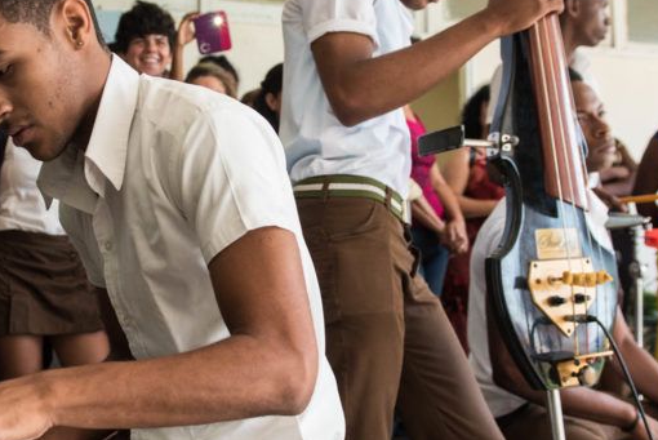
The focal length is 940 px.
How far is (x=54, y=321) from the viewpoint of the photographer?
2.89m

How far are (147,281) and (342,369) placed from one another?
0.70 metres

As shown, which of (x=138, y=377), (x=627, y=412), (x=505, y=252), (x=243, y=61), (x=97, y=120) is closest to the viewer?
(x=138, y=377)

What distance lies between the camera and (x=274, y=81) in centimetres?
386

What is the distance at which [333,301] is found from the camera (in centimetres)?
198

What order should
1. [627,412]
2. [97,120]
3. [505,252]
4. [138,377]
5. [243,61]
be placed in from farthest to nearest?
[243,61] → [627,412] → [505,252] → [97,120] → [138,377]

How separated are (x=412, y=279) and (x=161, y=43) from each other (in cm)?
173

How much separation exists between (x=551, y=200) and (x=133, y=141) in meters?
0.98

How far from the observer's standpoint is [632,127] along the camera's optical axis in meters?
8.72

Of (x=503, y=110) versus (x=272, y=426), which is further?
(x=503, y=110)

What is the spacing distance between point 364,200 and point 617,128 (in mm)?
7038

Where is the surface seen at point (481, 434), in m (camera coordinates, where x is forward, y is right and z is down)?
(2.11, 0.33, 0.47)

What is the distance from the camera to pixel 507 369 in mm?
2355

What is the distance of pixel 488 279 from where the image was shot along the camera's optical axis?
1.88m

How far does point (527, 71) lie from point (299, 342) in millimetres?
1141

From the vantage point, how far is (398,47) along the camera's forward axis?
7.28ft

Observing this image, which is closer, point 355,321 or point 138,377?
point 138,377

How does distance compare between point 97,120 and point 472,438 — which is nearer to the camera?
point 97,120

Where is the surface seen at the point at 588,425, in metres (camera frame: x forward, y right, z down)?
(2.41, 0.64, 0.51)

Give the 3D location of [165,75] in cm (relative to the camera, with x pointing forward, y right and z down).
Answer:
(355, -62, -55)

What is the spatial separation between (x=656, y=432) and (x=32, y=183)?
1941 millimetres

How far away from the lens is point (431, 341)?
7.03 feet

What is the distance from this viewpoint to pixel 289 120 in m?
2.21
